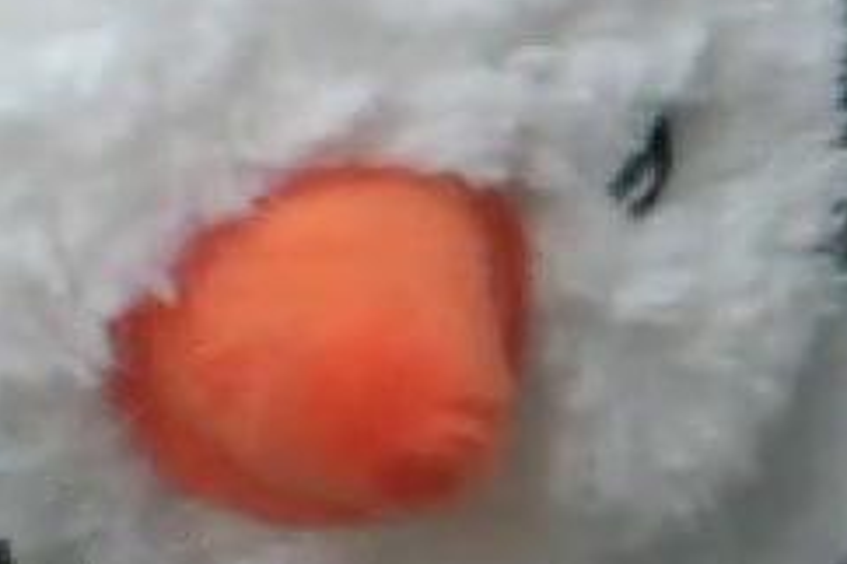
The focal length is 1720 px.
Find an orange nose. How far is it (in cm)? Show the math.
Location: (323, 373)
Endpoints: (322, 176), (322, 523)
Span in pixels = 523 - 176 = 347 px
Physical span ≈ 2.2 cm
Distance from the camera = focal length · physical span / span in pixels = 1720 · 2.2 / 347 = 10.9 cm
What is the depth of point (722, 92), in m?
0.128
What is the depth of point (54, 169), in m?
0.109
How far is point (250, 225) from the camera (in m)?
0.110
